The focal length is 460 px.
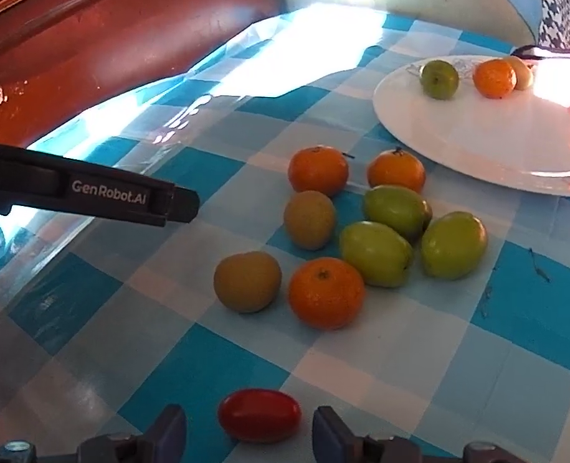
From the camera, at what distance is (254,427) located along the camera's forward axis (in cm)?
15.7

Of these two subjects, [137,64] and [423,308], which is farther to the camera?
[137,64]

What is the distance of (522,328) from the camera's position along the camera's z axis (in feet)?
0.596

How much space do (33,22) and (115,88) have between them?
0.109m

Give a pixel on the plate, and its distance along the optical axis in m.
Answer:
(509, 150), 0.268 m

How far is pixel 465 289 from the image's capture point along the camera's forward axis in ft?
0.658

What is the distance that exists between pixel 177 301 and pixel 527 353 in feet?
0.546

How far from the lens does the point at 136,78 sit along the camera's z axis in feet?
1.390

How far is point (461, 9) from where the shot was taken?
1.434ft

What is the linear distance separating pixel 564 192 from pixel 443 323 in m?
0.107

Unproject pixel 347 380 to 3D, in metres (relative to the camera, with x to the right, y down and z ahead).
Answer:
(0.026, 0.059, 0.178)

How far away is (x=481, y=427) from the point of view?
15.4 cm

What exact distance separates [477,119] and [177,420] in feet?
0.923

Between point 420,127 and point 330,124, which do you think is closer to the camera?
point 420,127

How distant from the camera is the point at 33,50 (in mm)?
326

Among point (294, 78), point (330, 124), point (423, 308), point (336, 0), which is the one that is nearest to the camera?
point (423, 308)

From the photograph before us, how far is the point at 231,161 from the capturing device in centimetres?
30.9

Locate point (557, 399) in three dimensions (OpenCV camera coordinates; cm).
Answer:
(11.2, 6.3, 15.5)
